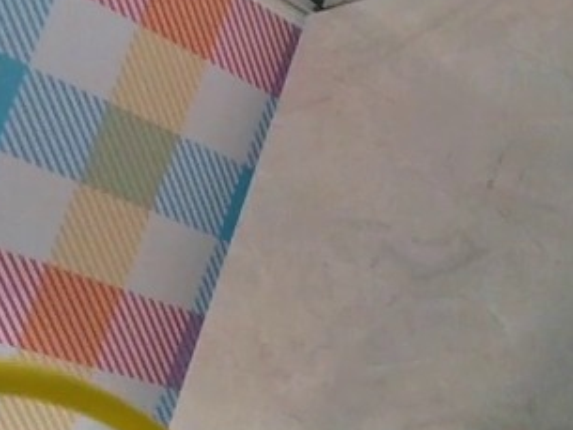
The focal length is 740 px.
Query: How far is it from the spot at pixel (x=356, y=0) over to the spot at pixel (x=384, y=421)? Measure in centimeters.
Result: 42.3cm
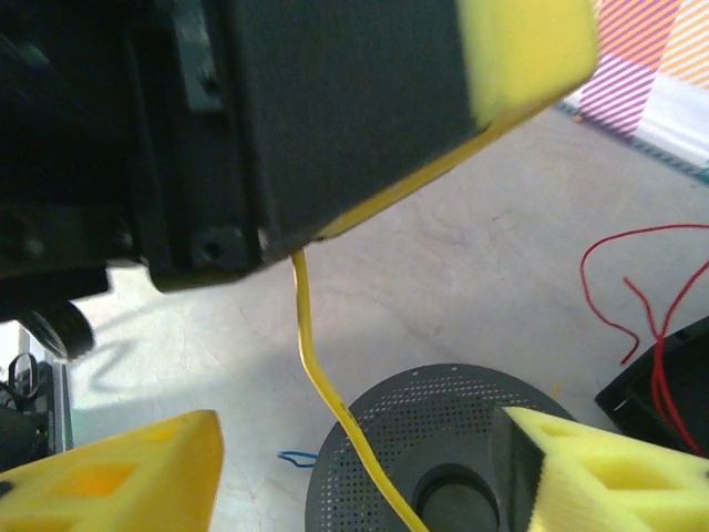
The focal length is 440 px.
Query: How far is it from the spot at pixel (x=147, y=48) over to the spot at pixel (x=266, y=286)? Measure in centimeters.
Result: 45.9cm
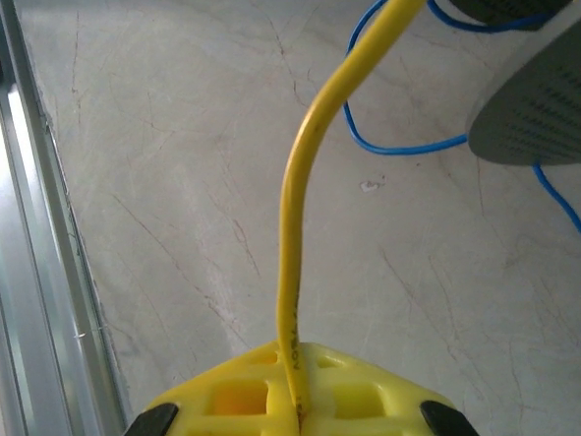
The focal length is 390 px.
Query: How far is it from the spot at pixel (x=123, y=29) over to the spot at pixel (x=454, y=71)? Measure in centimeters.
Result: 19.4cm
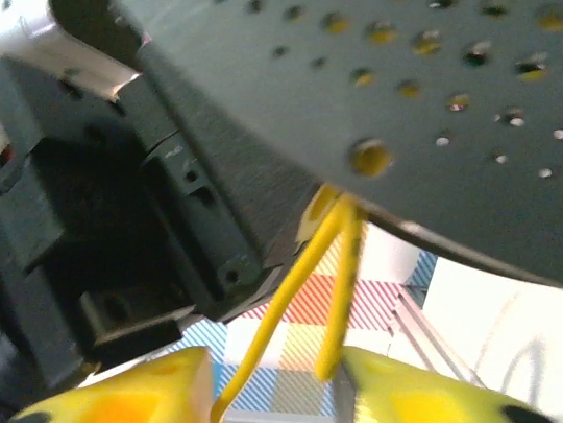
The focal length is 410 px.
Query: How far is it from the spot at pixel (x=544, y=410) over to the spot at pixel (x=94, y=42)? Measure in centimeters.
Result: 42.2cm
